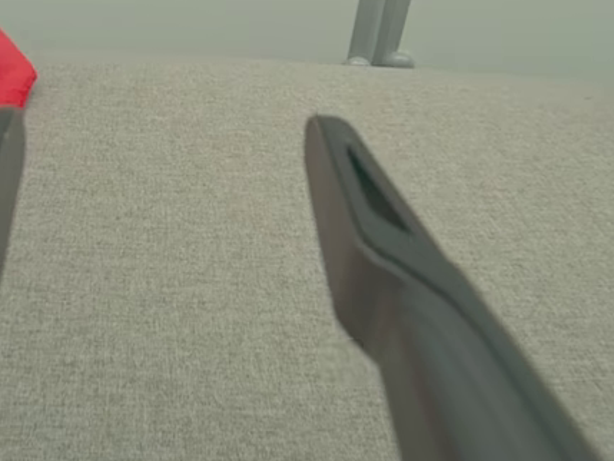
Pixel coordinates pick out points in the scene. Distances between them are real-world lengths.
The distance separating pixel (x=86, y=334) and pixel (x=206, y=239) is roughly 73mm.
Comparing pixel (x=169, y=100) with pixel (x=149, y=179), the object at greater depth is pixel (x=169, y=100).
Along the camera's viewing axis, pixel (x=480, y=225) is 361mm out.
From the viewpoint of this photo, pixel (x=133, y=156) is 351mm away.
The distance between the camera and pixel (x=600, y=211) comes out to 390mm.
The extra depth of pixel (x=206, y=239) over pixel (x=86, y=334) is 52mm.
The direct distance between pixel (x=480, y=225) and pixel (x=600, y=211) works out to 70mm.
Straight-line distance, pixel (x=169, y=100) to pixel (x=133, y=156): 70mm.
